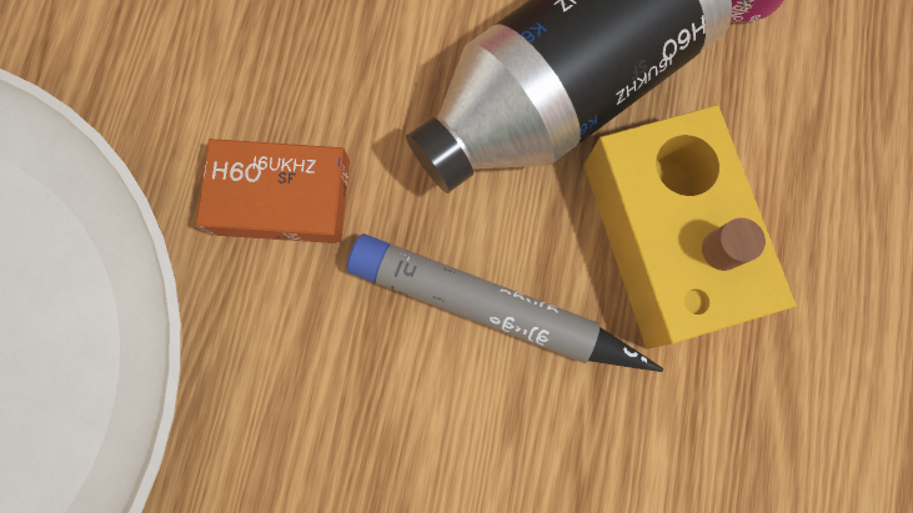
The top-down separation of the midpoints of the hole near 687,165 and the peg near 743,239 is 3.7cm.
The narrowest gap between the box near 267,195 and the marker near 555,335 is 0.9cm.
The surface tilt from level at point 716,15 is 57 deg.
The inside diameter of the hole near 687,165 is 2.6cm.
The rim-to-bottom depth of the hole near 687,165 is 3.4cm.
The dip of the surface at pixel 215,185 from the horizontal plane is 0 deg.
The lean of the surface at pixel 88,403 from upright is 90 deg.
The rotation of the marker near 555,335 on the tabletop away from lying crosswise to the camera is 21 deg.
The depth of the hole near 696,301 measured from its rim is 0.5cm.
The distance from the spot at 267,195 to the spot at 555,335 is 13.5cm.
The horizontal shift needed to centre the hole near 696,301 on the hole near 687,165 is 5.6cm.
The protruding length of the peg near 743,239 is 2.1cm.
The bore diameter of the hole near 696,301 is 1.0cm.
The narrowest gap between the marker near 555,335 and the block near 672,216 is 0.4cm.
